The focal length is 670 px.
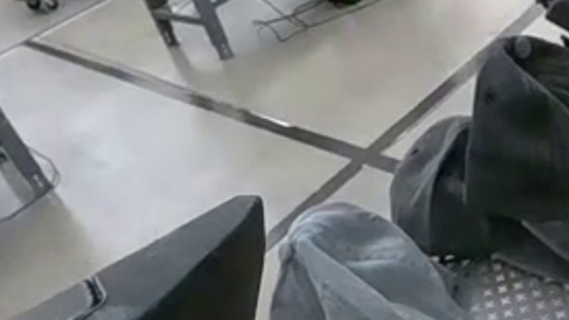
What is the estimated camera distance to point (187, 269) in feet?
0.266

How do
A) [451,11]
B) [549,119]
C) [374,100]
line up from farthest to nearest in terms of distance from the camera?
[451,11], [374,100], [549,119]

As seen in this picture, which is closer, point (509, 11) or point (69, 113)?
point (509, 11)

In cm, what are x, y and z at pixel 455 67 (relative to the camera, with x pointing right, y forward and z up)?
(74.5, 283.4, 40.1)

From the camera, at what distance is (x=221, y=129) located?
10.186 feet

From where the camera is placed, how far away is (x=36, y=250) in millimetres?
2802

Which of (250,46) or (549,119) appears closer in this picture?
(549,119)

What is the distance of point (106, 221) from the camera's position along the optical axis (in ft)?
9.172

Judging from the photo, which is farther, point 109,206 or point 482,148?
point 109,206

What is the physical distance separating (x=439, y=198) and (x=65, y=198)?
2.772 m

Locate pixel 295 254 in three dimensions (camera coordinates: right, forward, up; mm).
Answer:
(9, 448, -61)

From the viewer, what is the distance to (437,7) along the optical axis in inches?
135.03

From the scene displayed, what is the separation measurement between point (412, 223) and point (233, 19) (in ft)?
12.397

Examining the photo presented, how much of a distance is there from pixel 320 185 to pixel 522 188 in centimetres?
202.7

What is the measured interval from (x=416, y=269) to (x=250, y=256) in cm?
35.2

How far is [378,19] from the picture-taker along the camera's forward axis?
11.530 ft

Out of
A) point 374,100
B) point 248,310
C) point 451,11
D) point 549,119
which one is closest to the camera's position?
point 248,310

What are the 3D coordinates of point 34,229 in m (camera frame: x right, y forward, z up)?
(-0.996, 2.932, -0.277)

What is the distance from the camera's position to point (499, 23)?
119.33 inches

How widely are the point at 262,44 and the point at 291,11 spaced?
40.1 cm

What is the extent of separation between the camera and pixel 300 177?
2558mm

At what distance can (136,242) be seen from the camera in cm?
259.7

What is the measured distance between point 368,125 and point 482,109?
224.3cm
